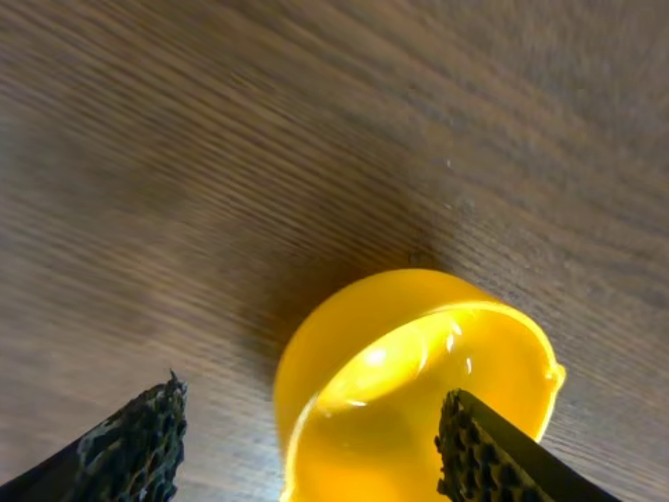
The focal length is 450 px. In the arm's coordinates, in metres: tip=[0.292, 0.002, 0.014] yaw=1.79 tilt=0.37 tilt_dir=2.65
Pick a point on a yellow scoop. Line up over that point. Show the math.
Yellow scoop: pixel (370, 377)
Going straight down, the gripper lands at: (291, 361)
Error right in the picture ≈ 0.021 m
Error up in the picture ≈ -0.005 m
Picture right, in the arm's axes = (cos(yaw), sin(yaw)) = (cos(1.79), sin(1.79)) = (-0.217, 0.976)
Picture up, in the arm's axes = (-sin(yaw), cos(yaw)) = (-0.976, -0.217)
Move = error right · picture right + error up · picture up = 0.021 · (-0.217, 0.976) + (-0.005) · (-0.976, -0.217) = (0.000, 0.022) m
New position = tip + move = (0.292, 0.002) + (0.000, 0.022) = (0.292, 0.024) m
Length of the move = √(0.000² + 0.022²) = 0.022 m
Lined up before the move (within 0.02 m)? 0.022 ≥ 0.02, so no
